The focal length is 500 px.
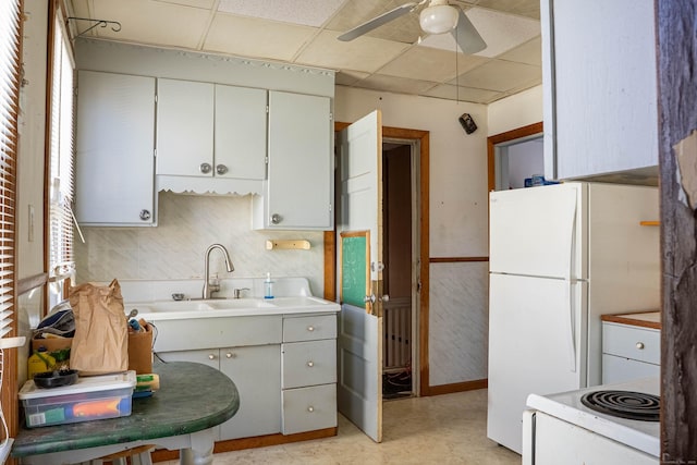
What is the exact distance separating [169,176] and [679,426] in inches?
118

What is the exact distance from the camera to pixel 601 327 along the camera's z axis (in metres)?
2.60

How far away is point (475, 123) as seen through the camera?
440 centimetres

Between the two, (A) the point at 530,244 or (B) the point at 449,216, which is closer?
(A) the point at 530,244

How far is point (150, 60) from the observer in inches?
121

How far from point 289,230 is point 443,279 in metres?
1.48

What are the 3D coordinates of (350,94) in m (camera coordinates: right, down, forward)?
(0.01, -1.09, 3.95)

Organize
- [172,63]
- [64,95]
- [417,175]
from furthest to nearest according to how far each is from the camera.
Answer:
[417,175] → [172,63] → [64,95]

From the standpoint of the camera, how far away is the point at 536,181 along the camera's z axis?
4.00 meters

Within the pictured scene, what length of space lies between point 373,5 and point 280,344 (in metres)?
1.99

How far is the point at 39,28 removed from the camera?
161cm

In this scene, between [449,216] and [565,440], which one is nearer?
[565,440]

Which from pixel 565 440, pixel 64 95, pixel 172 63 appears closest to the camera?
pixel 565 440

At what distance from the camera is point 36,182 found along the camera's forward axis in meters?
1.56

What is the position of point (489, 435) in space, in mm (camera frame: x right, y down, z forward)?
(876, 1259, 3121)

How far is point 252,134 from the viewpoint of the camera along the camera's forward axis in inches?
130

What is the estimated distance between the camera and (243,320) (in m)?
2.97

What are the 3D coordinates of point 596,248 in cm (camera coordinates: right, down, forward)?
(129, 8, 261)

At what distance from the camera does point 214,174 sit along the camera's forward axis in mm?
3205

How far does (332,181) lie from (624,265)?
6.13ft

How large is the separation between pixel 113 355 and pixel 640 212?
2.68 metres

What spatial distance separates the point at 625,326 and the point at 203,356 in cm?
226
